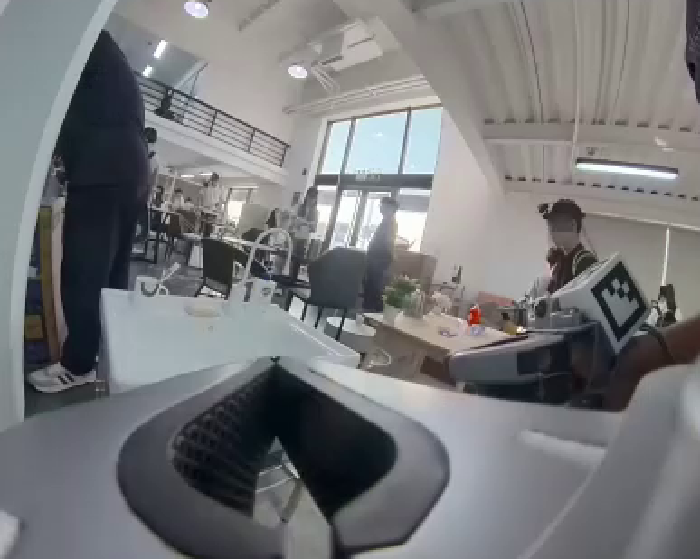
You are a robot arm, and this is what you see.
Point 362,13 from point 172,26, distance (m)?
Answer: 4.02
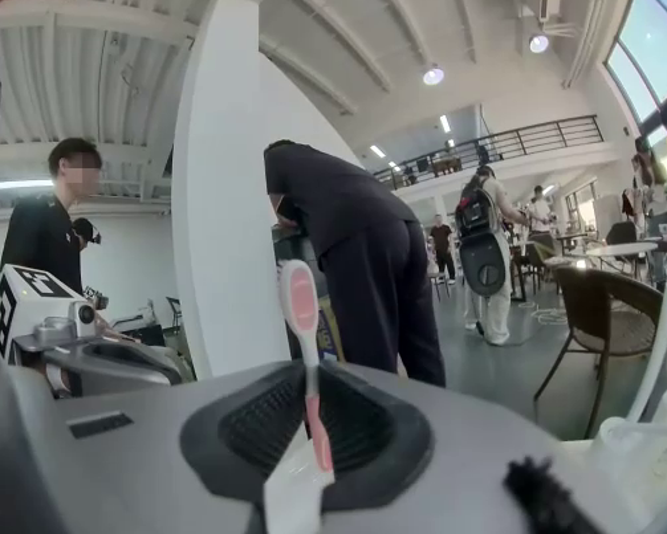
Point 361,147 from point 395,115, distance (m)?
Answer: 1.39
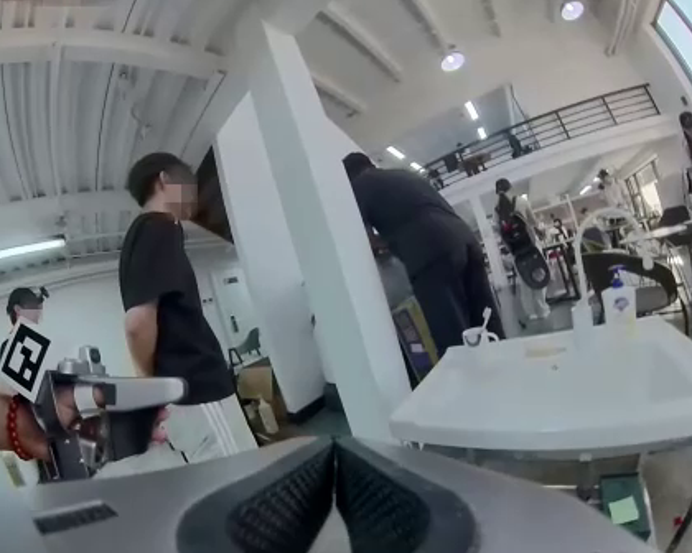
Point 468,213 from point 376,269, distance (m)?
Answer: 5.44
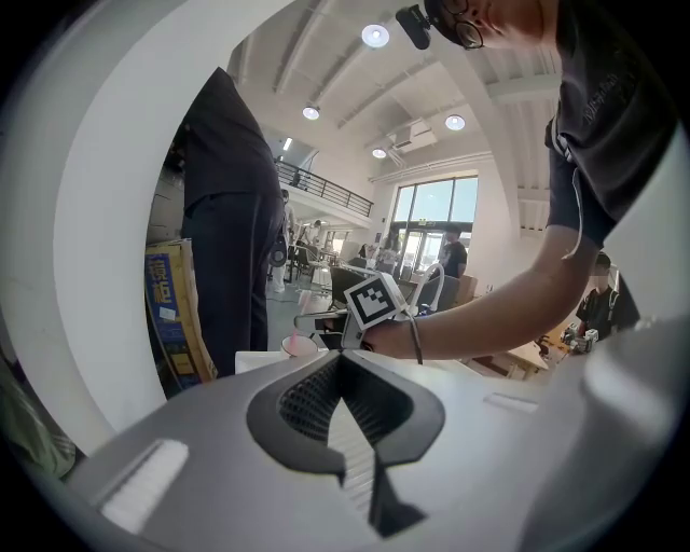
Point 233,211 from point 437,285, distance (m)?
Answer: 1.38
